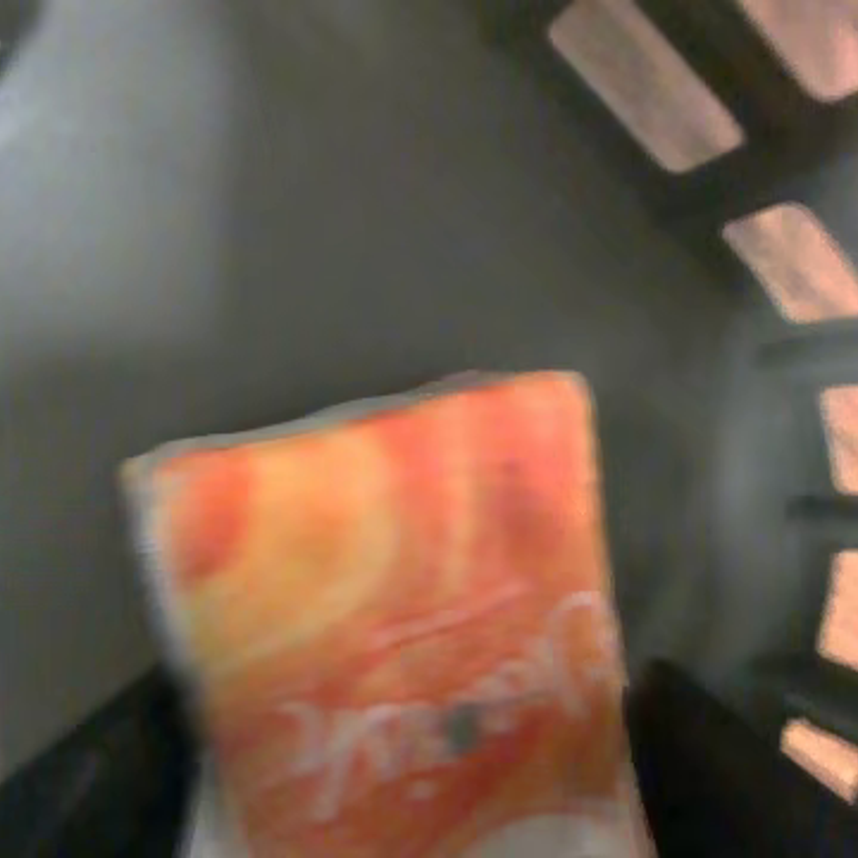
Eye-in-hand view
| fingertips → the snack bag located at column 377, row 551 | 2 cm |
